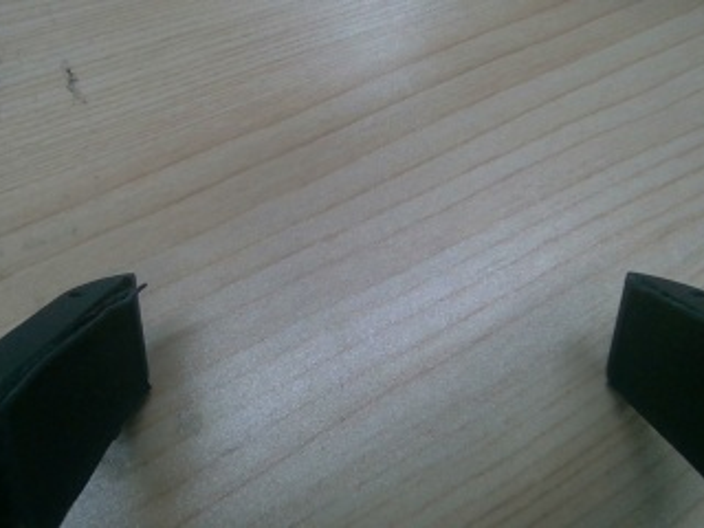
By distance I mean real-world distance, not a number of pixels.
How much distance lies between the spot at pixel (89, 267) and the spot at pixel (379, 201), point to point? 0.069 m
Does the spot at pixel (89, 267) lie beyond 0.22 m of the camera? no
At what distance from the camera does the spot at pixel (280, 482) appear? 0.088 m
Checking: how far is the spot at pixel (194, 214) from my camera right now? 0.113 m
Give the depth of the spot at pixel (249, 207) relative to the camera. 0.114 m
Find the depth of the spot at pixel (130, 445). 0.090 m
